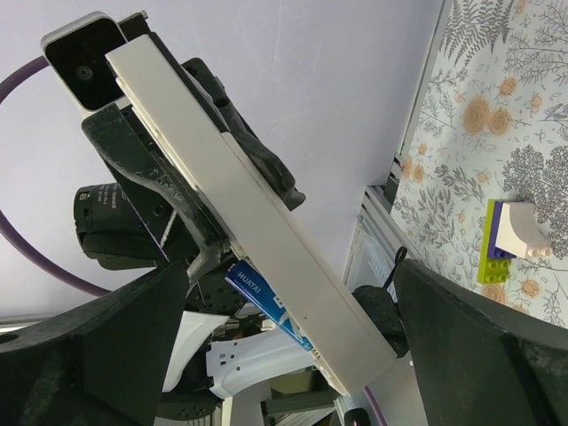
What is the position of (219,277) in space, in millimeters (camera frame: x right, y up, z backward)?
(-51, -51, -307)

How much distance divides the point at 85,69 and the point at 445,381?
0.751 feet

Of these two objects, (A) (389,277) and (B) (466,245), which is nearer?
(B) (466,245)

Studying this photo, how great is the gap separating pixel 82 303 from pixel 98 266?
0.110m

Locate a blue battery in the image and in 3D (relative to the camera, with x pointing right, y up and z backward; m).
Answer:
(268, 296), at (-0.006, -0.031, -0.142)

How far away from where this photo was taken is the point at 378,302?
49.1 centimetres

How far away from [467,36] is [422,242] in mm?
292

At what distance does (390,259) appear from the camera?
2.230ft

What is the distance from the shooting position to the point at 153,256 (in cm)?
29.6

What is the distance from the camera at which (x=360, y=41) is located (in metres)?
0.611

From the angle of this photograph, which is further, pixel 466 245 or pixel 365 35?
pixel 365 35

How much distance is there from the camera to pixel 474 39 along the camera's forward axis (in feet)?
1.539

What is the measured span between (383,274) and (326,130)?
0.286 metres

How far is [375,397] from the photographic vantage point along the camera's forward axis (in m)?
0.759

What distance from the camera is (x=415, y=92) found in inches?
24.60

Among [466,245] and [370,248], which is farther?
[370,248]

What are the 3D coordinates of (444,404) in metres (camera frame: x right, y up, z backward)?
(0.042, -0.050, -0.098)

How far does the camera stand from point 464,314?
3.40 inches
